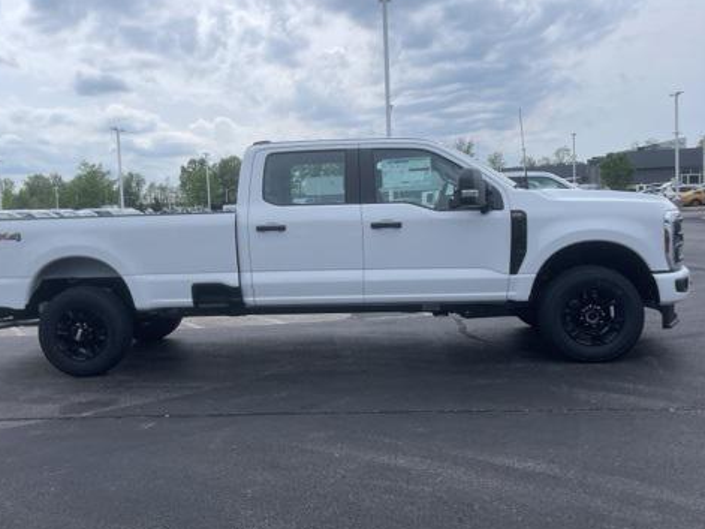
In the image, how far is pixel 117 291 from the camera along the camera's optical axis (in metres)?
7.54

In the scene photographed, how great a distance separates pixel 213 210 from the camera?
290 inches

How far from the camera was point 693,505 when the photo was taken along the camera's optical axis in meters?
4.11

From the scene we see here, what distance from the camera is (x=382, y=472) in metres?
4.68

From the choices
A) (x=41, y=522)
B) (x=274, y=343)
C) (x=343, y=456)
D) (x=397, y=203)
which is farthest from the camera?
(x=274, y=343)

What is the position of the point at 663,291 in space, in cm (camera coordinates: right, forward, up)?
(275, 711, -24)

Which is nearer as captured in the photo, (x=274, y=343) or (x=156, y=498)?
(x=156, y=498)

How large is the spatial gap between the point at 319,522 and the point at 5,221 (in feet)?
16.0

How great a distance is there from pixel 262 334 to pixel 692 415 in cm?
528

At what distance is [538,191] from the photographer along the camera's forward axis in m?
7.20

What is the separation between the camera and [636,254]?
23.5 ft

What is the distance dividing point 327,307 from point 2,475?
10.6 ft

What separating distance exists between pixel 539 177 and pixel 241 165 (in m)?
9.91

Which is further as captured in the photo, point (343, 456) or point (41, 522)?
point (343, 456)

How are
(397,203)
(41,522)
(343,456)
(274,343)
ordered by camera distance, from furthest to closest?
(274,343) → (397,203) → (343,456) → (41,522)

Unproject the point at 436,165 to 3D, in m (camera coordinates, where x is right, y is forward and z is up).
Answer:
(0.76, 7.24, 0.90)

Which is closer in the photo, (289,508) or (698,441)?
(289,508)

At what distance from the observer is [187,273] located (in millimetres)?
7155

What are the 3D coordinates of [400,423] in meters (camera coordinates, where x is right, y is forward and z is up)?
(0.34, 5.67, -1.14)

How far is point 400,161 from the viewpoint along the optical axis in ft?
23.8

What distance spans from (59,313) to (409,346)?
3.63m

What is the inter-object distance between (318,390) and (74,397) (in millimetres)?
2128

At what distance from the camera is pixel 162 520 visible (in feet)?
13.3
